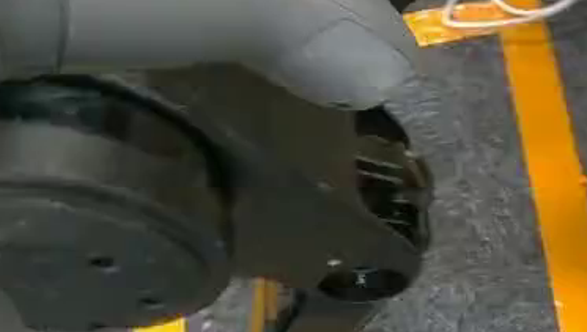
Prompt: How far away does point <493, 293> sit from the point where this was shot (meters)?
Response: around 0.684 m

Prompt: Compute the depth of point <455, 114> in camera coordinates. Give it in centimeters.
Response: around 81.4 cm

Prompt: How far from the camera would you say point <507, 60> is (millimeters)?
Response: around 843 mm

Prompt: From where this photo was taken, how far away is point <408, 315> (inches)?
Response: around 27.3 in

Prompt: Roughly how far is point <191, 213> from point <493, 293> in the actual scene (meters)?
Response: around 0.543 m

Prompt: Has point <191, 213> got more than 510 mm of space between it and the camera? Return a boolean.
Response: false

